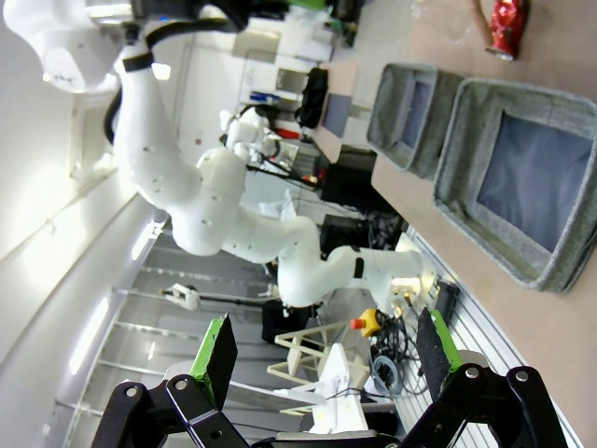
estimated depth of the spot at pixel (x=440, y=17) (millimeters)	563
the spot at pixel (x=299, y=168) depth from viewpoint (millimeters)	2294
distance camera to the spot at pixel (x=481, y=315) (millimeters)	655
camera distance the spot at pixel (x=264, y=63) minus the spot at pixel (x=127, y=417) (millimeters)	5118
estimated depth of the spot at pixel (x=132, y=18) (millimeters)	259
the spot at pixel (x=80, y=206) depth (from camera) (millimeters)	2447
